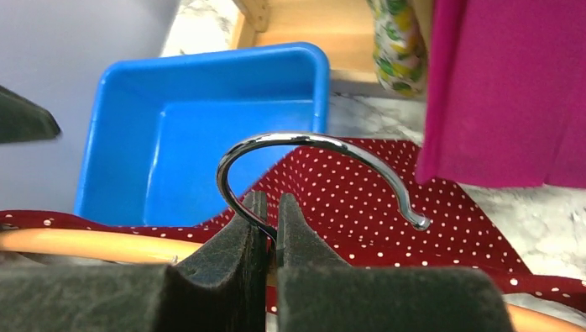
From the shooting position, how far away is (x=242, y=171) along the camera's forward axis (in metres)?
0.580

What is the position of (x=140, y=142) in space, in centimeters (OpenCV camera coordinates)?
(-27.1, -4.2, 64.0)

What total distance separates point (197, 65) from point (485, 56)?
0.425m

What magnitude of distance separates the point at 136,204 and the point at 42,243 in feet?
1.636

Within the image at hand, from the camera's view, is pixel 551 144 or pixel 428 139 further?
pixel 428 139

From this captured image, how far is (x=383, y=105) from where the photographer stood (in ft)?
1.754

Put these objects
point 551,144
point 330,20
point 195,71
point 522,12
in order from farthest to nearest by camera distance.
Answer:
point 330,20 > point 195,71 > point 551,144 > point 522,12

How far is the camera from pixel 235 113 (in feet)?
2.047

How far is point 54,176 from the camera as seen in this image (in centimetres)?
62.6

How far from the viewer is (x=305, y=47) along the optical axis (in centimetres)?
45.4

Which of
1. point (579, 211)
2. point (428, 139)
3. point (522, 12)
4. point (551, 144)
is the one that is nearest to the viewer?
point (522, 12)

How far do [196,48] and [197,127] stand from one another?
0.160m

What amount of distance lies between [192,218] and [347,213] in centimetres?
31.5

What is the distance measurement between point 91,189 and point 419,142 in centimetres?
49.7

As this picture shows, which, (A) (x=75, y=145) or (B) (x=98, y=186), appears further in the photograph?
(A) (x=75, y=145)

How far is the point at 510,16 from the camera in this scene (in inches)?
6.79

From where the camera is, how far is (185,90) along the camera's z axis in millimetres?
615

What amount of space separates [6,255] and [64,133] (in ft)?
1.719

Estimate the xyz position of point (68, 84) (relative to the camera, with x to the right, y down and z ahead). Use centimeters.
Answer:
(-38.4, -13.9, 60.6)

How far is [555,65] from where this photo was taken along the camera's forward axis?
0.183 metres

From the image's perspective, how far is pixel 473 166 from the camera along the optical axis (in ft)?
0.880

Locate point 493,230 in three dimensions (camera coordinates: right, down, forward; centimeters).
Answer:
(21.3, 6.8, 39.0)

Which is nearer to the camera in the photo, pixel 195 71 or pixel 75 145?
pixel 195 71
